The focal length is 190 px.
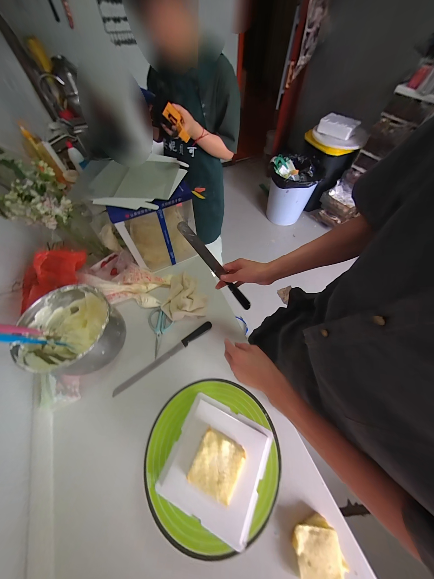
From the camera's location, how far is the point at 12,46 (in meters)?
1.22

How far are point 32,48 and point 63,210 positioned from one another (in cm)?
171.1

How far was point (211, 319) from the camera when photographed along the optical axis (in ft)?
2.32

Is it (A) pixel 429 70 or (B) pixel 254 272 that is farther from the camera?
(A) pixel 429 70

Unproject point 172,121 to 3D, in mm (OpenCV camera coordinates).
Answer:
(-156, -590, 655)

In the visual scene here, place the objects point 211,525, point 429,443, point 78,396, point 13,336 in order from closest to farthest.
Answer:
point 429,443, point 211,525, point 13,336, point 78,396

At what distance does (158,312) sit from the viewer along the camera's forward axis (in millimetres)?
710

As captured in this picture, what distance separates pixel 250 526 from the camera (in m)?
0.35

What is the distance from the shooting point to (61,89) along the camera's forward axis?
4.606ft

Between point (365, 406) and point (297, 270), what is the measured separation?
28.6 cm

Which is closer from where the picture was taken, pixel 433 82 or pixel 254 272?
pixel 254 272

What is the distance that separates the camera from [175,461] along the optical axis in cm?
39.5

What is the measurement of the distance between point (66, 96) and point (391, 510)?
2513 millimetres

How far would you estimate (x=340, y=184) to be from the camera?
1.82 metres

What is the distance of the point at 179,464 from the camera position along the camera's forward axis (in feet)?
1.28

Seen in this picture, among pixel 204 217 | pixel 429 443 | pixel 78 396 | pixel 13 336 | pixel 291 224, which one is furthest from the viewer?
pixel 291 224

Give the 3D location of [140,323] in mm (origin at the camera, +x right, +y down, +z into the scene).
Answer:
(-279, 124, 685)

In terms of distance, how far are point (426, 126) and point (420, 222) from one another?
139 mm

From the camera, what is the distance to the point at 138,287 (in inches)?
29.78

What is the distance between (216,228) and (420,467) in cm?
124.1

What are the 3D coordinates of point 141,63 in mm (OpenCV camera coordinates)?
(-350, -1042, 864)

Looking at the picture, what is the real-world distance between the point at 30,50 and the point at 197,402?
8.017ft
